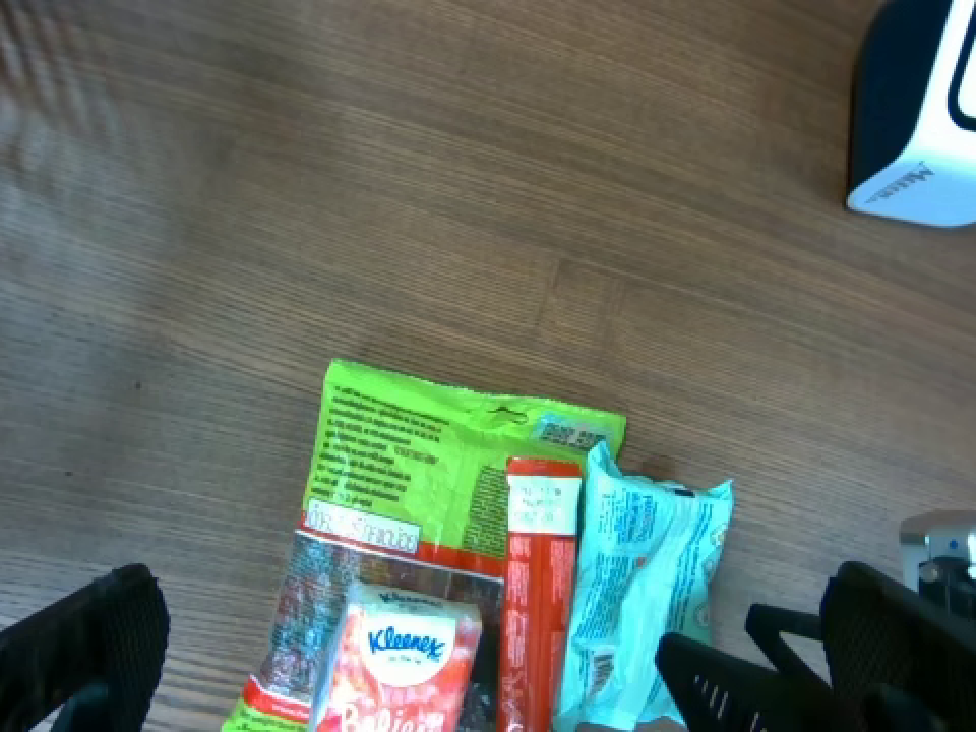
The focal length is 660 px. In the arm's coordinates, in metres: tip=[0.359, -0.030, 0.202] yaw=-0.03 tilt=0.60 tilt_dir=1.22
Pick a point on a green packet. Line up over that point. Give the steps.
Green packet: pixel (417, 438)
Going straight down, the gripper lands at: (398, 493)
Error right in the image: about 0.008 m
Error up in the image: about 0.023 m
Image right, in the arm's axes = (cos(yaw), sin(yaw)) = (cos(-0.03), sin(-0.03)) = (1.000, -0.030)
Image up, in the arm's axes = (-sin(yaw), cos(yaw)) = (0.030, 1.000)
Move = error right * image right + error up * image up = 0.008 * (1.000, -0.030) + 0.023 * (0.030, 1.000) = (0.009, 0.023) m
Goal = tip + move = (0.359, -0.030) + (0.009, 0.023) = (0.368, -0.007) m
Distance to move = sqrt(0.009^2 + 0.023^2) = 0.025 m
Already lined up (within 0.02 m)? 0.025 >= 0.02, so no
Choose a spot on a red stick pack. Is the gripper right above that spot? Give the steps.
Red stick pack: pixel (539, 550)
Going straight down, the gripper lands at: (398, 493)
Error right in the image: about 0.061 m
Error up in the image: about -0.023 m
Image right, in the arm's axes = (cos(yaw), sin(yaw)) = (cos(-0.03), sin(-0.03)) = (1.000, -0.030)
Image up, in the arm's axes = (-sin(yaw), cos(yaw)) = (0.030, 1.000)
Move = error right * image right + error up * image up = 0.061 * (1.000, -0.030) + (-0.023) * (0.030, 1.000) = (0.060, -0.025) m
Goal = tip + move = (0.359, -0.030) + (0.060, -0.025) = (0.419, -0.055) m
Distance to move = sqrt(0.060^2 + (-0.025)^2) = 0.065 m
Lined up (within 0.02 m)? 0.065 >= 0.02, so no
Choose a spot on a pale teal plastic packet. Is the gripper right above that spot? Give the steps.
Pale teal plastic packet: pixel (655, 525)
Going straight down, the gripper lands at: (398, 493)
Error right in the image: about 0.111 m
Error up in the image: about -0.014 m
Image right, in the arm's axes = (cos(yaw), sin(yaw)) = (cos(-0.03), sin(-0.03)) = (1.000, -0.030)
Image up, in the arm's axes = (-sin(yaw), cos(yaw)) = (0.030, 1.000)
Move = error right * image right + error up * image up = 0.111 * (1.000, -0.030) + (-0.014) * (0.030, 1.000) = (0.111, -0.017) m
Goal = tip + move = (0.359, -0.030) + (0.111, -0.017) = (0.470, -0.047) m
Distance to move = sqrt(0.111^2 + (-0.017)^2) = 0.112 m
Lined up (within 0.02 m)? 0.112 >= 0.02, so no
